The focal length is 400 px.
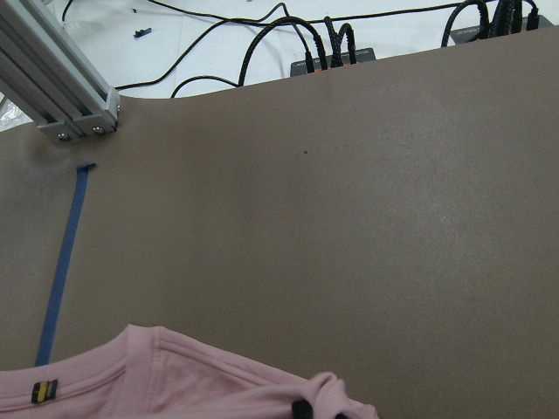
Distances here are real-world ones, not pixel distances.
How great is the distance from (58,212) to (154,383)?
165mm

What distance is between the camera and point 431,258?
0.802ft

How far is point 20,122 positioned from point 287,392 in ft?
1.763

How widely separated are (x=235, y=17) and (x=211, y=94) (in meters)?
0.271

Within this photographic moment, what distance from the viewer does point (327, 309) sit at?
0.242m

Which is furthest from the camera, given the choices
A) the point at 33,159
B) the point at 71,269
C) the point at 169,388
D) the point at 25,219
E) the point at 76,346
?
the point at 33,159

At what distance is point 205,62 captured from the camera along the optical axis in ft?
1.745

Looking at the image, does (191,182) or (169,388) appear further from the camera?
(191,182)

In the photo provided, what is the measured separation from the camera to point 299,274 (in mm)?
256

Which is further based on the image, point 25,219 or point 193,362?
point 25,219

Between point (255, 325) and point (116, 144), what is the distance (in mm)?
200

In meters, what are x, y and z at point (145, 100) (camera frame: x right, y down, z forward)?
(-0.119, -0.095, 0.356)

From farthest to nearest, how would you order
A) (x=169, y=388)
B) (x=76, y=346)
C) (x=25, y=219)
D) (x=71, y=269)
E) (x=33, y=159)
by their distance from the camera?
(x=33, y=159) → (x=25, y=219) → (x=71, y=269) → (x=76, y=346) → (x=169, y=388)

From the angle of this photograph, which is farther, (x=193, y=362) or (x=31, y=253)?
(x=31, y=253)

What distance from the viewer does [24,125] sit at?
37.8 centimetres

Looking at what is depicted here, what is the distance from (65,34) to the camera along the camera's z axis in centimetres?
29.2

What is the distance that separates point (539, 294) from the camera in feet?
0.730

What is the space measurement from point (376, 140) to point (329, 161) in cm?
3.8

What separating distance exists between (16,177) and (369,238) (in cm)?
30.6

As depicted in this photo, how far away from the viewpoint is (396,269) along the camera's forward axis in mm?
246

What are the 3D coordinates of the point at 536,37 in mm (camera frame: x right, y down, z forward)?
(194, -129, 304)

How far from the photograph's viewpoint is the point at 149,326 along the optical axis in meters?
0.262

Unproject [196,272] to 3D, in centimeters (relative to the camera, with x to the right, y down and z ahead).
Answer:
(-5.7, 4.4, 27.3)
